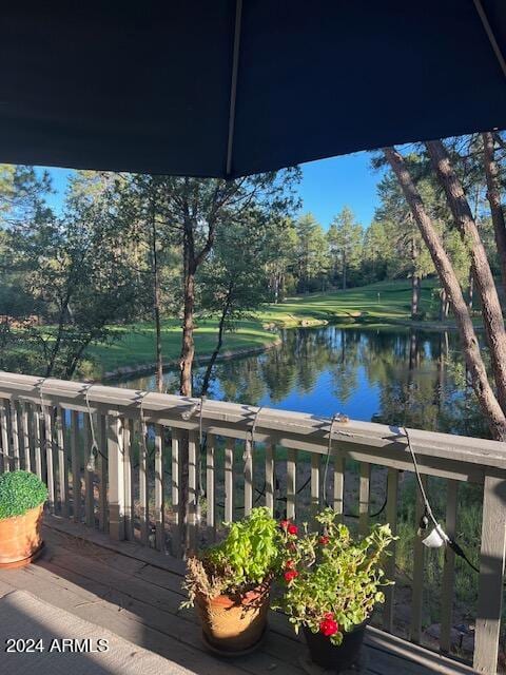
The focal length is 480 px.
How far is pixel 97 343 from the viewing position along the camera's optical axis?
959 centimetres

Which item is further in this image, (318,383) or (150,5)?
(318,383)

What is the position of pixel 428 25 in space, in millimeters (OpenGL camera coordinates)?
(392, 696, -1079)

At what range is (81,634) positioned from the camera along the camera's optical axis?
1316mm

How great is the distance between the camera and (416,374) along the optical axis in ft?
46.5

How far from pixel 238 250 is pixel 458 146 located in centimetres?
384

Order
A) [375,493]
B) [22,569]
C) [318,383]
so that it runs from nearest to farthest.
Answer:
1. [22,569]
2. [375,493]
3. [318,383]

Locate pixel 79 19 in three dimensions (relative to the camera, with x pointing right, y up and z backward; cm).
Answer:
(-38, 70, -107)

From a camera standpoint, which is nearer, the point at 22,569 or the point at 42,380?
the point at 22,569

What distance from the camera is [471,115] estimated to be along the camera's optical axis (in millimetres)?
1351

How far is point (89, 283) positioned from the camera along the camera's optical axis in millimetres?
9055

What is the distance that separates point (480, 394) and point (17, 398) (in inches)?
166

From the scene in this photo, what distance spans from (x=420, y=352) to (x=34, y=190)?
14.2 metres

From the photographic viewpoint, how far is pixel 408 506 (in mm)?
5594

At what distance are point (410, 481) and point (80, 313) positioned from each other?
6.37 metres

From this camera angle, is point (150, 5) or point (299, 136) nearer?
point (150, 5)

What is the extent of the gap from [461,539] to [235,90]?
4.50 meters

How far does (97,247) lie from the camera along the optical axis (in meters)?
9.10

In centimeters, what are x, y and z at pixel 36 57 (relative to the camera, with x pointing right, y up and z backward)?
(-53, 69, -118)

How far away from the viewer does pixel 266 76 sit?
4.34 feet

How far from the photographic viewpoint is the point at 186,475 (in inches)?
82.5

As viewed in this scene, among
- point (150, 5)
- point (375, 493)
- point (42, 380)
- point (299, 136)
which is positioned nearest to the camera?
point (150, 5)

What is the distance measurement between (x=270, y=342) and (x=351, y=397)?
7834mm
